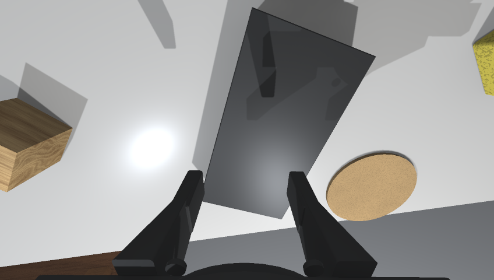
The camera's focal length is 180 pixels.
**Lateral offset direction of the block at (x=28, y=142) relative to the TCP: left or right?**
left

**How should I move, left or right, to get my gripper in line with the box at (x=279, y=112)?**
right

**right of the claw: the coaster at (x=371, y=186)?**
yes

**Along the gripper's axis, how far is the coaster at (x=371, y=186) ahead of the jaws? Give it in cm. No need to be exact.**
about 8 centimetres

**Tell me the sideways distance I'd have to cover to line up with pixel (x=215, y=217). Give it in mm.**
left: 42 millimetres

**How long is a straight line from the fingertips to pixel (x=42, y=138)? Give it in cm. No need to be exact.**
about 19 centimetres

